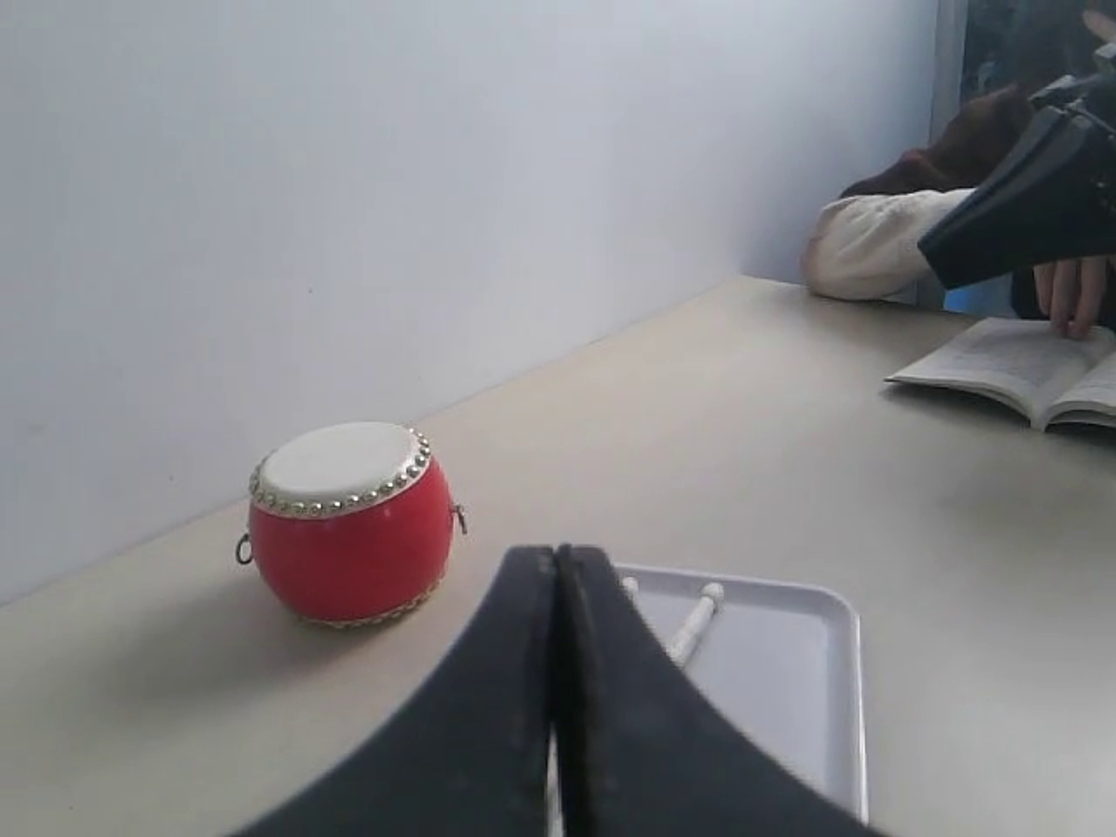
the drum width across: 13.4 cm.
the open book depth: 77.3 cm.
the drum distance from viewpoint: 53.4 cm.
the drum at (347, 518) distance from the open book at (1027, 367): 60.8 cm.
